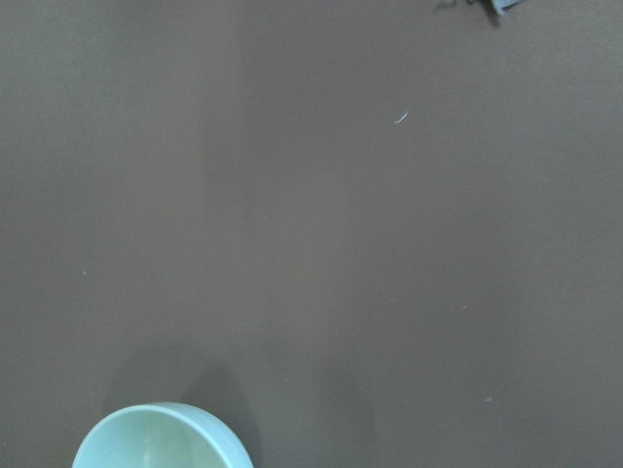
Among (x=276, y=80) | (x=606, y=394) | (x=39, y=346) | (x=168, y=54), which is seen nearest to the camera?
(x=606, y=394)

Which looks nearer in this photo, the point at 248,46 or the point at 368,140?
the point at 368,140

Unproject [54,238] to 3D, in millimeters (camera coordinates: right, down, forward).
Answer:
(-220, 5, 382)

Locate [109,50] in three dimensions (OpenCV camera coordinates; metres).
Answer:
(-0.168, -0.151, 0.372)

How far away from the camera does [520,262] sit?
0.877 ft

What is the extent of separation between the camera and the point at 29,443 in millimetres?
381

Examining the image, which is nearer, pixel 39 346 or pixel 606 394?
pixel 606 394

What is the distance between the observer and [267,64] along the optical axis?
1.069ft

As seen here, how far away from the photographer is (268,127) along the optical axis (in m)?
0.323

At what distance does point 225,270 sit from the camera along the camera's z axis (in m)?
0.329

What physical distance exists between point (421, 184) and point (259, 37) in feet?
0.528

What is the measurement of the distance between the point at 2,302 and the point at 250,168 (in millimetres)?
265

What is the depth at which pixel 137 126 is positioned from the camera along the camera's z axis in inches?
14.17

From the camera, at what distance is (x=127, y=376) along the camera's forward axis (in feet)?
1.157

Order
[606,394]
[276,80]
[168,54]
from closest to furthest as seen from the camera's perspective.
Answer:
1. [606,394]
2. [276,80]
3. [168,54]

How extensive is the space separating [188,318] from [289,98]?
17.7 centimetres

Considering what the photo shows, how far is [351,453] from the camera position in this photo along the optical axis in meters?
0.294

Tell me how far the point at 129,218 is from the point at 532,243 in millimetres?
291

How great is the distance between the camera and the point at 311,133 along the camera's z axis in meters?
0.312

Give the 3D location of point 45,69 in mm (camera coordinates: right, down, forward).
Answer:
(-235, -143, 393)

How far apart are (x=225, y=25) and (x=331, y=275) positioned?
0.203 metres

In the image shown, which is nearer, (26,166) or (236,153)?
(236,153)

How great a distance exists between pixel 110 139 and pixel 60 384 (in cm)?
20.7
